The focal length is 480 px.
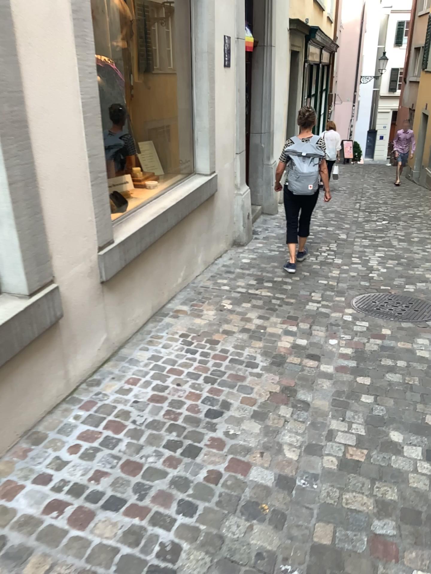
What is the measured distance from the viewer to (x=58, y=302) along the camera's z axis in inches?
91.3

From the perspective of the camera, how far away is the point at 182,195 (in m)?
3.95

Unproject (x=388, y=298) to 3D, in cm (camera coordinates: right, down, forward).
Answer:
(154, 16, 427)

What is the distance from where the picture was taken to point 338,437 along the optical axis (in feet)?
7.82

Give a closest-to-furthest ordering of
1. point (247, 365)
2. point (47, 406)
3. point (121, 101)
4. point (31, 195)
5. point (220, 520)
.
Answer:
point (220, 520), point (31, 195), point (47, 406), point (247, 365), point (121, 101)

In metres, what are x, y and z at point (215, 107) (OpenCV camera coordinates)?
(0.01, -1.70, 4.73)

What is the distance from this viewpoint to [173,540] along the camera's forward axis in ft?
5.74

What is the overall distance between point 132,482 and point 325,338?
1.90 m

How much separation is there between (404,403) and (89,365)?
1.78 m

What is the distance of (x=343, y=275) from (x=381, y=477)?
2893mm

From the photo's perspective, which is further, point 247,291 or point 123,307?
point 247,291

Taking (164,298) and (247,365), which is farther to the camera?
(164,298)

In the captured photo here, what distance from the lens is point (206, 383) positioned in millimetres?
2789

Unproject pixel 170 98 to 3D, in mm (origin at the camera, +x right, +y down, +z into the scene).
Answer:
(-419, -1735, 4574)

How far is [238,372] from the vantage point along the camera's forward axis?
293 centimetres

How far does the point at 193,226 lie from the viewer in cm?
435

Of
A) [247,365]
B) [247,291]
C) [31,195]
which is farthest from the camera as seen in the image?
[247,291]

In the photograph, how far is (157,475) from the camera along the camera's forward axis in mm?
2053

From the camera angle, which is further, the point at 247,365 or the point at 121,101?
the point at 121,101

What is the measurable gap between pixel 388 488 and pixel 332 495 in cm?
25

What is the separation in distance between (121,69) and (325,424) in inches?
129

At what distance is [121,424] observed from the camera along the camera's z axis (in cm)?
237

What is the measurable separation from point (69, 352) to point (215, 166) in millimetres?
2901
